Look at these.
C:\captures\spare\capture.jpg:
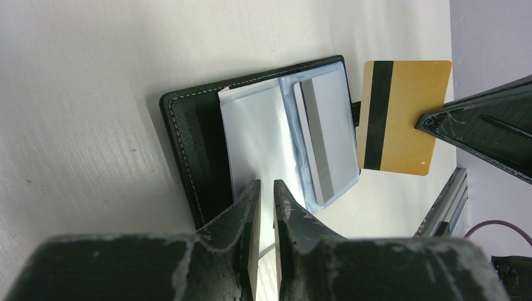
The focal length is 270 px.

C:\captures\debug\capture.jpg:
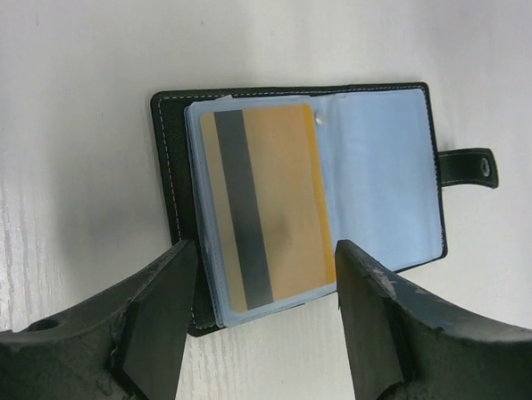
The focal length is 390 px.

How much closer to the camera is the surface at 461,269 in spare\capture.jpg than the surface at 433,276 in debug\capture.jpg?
19.9 centimetres
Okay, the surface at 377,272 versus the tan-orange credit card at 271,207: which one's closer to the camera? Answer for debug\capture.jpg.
the surface at 377,272
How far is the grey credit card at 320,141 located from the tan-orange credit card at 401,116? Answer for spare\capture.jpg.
6.4 centimetres
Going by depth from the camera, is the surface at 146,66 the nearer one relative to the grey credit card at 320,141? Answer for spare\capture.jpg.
yes
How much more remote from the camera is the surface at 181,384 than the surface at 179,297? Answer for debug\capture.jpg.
4.6 centimetres
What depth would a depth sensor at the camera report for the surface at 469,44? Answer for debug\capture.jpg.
24.2 centimetres
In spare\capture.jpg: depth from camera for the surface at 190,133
12.4 centimetres
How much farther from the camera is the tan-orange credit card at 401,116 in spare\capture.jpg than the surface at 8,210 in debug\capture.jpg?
5.6 centimetres
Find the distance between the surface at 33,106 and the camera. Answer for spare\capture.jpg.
9.0 centimetres
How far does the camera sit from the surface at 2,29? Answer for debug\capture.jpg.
13.7 centimetres
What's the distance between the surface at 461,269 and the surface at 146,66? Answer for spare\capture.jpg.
12.3 centimetres
